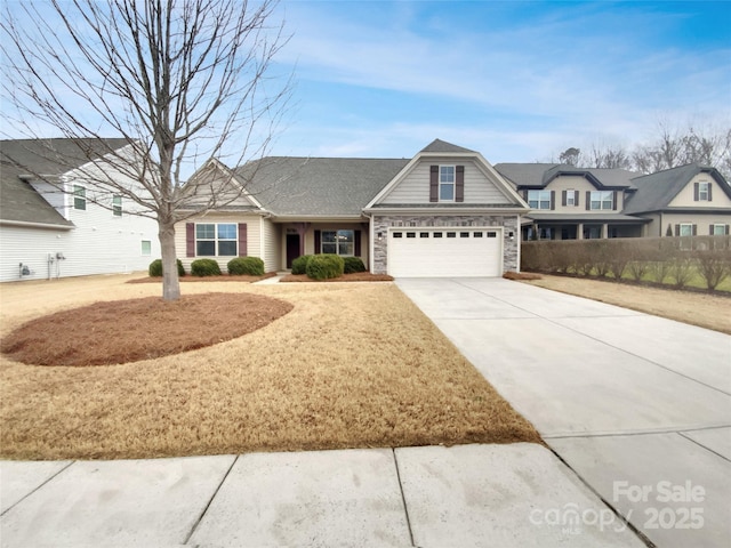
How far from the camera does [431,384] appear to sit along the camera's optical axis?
11.5ft

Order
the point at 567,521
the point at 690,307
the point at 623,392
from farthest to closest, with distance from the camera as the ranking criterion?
the point at 690,307 → the point at 623,392 → the point at 567,521

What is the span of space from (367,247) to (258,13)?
39.7 feet

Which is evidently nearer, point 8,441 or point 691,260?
point 8,441

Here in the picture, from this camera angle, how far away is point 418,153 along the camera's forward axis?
14.3 metres

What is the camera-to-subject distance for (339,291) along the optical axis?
1001cm

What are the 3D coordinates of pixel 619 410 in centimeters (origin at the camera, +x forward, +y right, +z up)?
(307, 241, -130)

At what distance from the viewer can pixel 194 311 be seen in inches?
248

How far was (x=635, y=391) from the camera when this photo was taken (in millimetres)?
3475

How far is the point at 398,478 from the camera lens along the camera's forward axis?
219cm

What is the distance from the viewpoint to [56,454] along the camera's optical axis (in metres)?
2.46

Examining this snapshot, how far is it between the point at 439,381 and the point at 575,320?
452 cm

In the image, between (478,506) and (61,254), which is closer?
(478,506)

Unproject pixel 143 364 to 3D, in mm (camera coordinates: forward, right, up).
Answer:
(4117, -2824, -1154)

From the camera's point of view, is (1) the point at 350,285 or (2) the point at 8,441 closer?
(2) the point at 8,441

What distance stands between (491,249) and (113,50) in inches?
540

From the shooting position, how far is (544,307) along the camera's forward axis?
7.74m

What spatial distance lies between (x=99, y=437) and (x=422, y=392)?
2828mm

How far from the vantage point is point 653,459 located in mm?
2389

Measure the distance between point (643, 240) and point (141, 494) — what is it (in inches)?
609

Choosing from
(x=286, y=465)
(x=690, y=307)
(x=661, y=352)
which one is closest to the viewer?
(x=286, y=465)

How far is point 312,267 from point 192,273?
5.54 m

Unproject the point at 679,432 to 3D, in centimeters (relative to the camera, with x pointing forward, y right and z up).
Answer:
(274, 265, -134)
